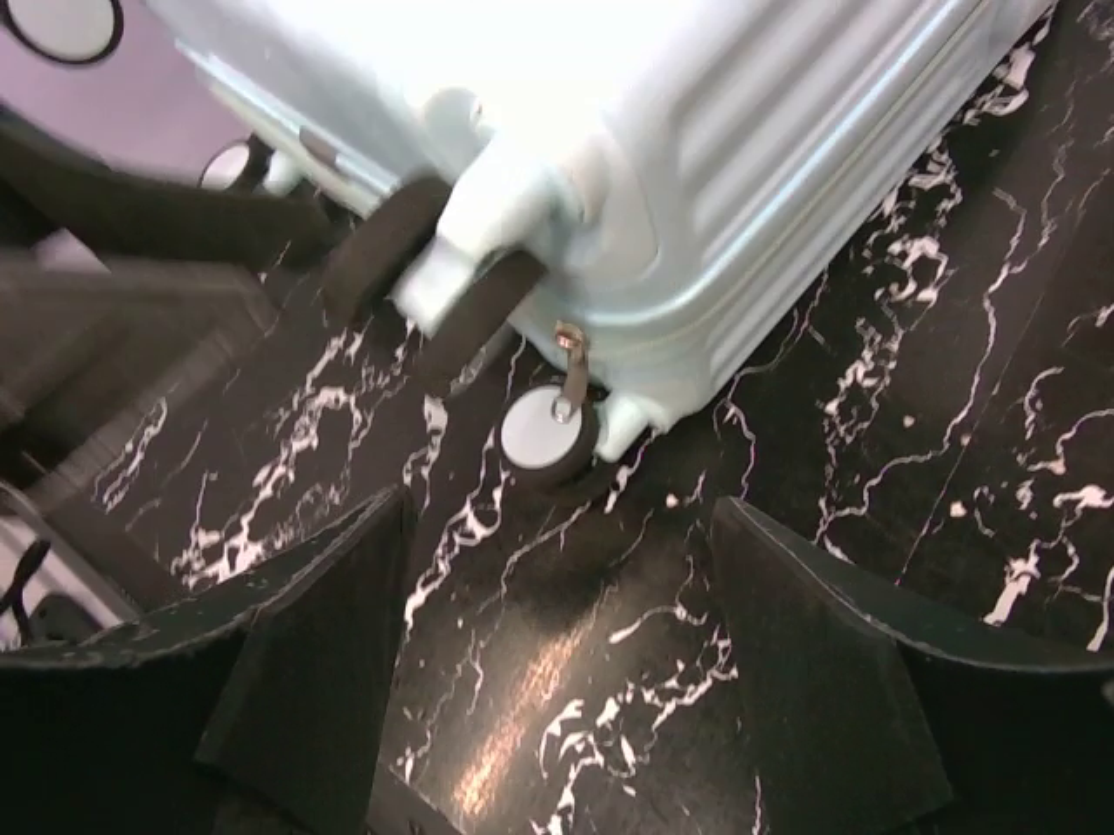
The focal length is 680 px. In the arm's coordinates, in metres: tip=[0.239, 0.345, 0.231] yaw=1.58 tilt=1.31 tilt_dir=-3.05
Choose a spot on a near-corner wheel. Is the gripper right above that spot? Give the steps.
Near-corner wheel: at (547, 451)
Where the gripper would land: (695, 635)
Offset right in the image ≈ -0.058 m
Offset up in the image ≈ 0.085 m
Image right, in the arm's axes = (cos(yaw), sin(yaw)) = (cos(1.58), sin(1.58)) = (-0.009, 1.000)
Image up, in the arm's axes = (-sin(yaw), cos(yaw)) = (-1.000, -0.009)
Move = offset right * image right + offset up * image up = -0.058 * (-0.009, 1.000) + 0.085 * (-1.000, -0.009) = (-0.084, -0.059) m
Goal = tip + move = (0.239, 0.345) + (-0.084, -0.059) = (0.155, 0.286) m
Distance to move = sqrt((-0.084)^2 + (-0.059)^2) = 0.103 m
Lined up (within 0.02 m)? 0.103 >= 0.02, so no
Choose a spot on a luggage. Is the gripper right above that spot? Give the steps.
Luggage: at (624, 181)
Where the gripper would land: (695, 635)
Offset right in the image ≈ 0.018 m, ignoring height (the point only appears left of the landing spot because of the viewpoint)
Offset up in the image ≈ 0.099 m
Image right, in the arm's axes = (cos(yaw), sin(yaw)) = (cos(1.58), sin(1.58)) = (-0.009, 1.000)
Image up, in the arm's axes = (-sin(yaw), cos(yaw)) = (-1.000, -0.009)
Move = offset right * image right + offset up * image up = 0.018 * (-0.009, 1.000) + 0.099 * (-1.000, -0.009) = (-0.099, 0.017) m
Goal = tip + move = (0.239, 0.345) + (-0.099, 0.017) = (0.140, 0.362) m
Distance to move = sqrt((-0.099)^2 + 0.017^2) = 0.100 m
Lined up (within 0.02 m)? 0.100 >= 0.02, so no
